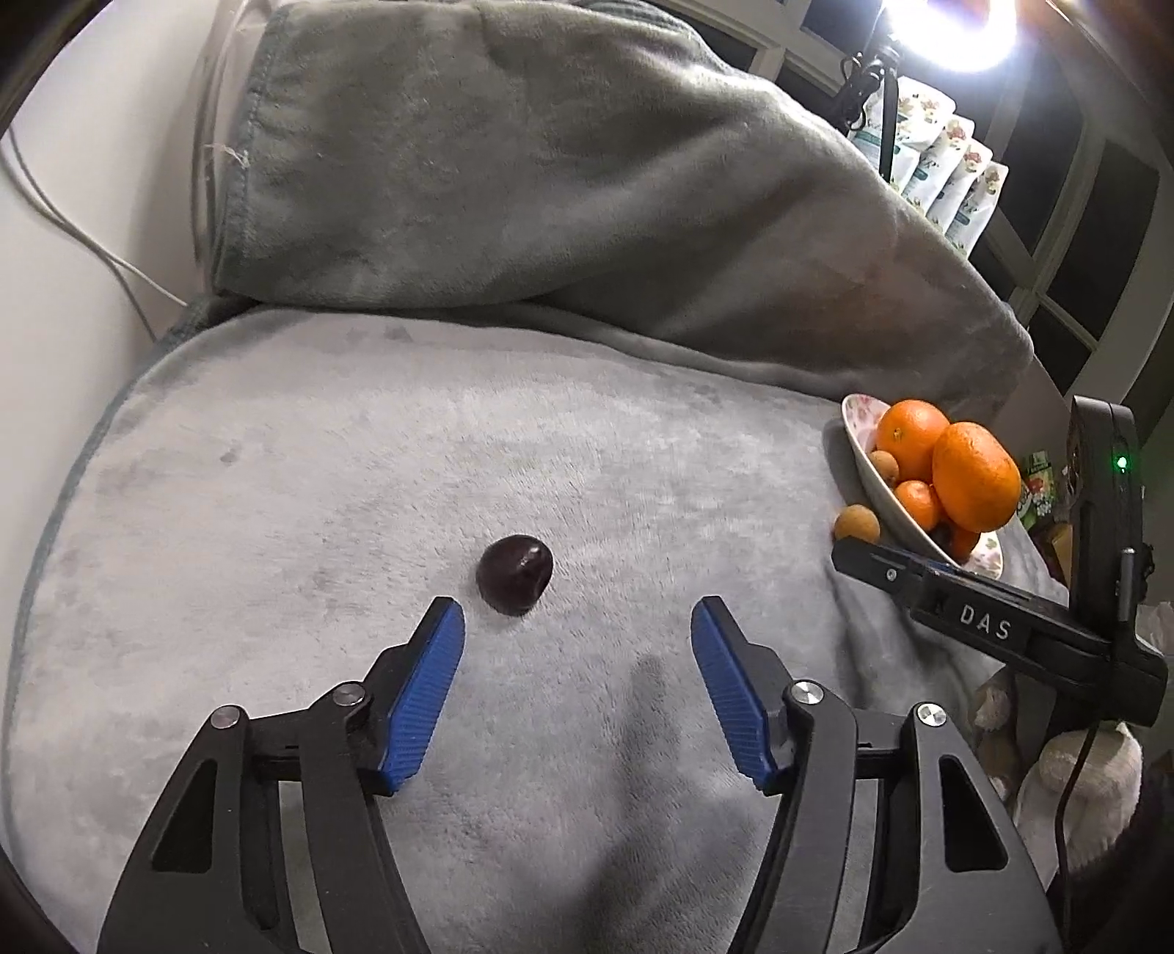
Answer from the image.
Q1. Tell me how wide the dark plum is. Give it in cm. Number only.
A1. 2.3

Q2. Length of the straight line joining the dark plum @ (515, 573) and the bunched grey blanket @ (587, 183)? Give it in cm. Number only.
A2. 19.9

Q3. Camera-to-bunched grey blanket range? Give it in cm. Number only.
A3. 20.0

